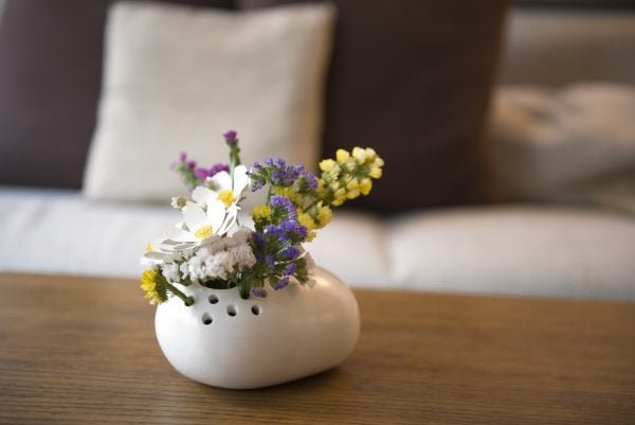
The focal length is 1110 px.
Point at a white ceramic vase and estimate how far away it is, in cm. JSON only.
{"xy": [258, 332], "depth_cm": 70.2}
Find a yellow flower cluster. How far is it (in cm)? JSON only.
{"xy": [349, 175], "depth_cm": 71.3}
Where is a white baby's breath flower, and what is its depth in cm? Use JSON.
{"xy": [221, 258], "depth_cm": 66.4}
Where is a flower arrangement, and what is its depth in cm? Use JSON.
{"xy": [272, 220], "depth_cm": 69.2}
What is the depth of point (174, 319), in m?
0.713
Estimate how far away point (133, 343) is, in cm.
79.0
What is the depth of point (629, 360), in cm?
80.6
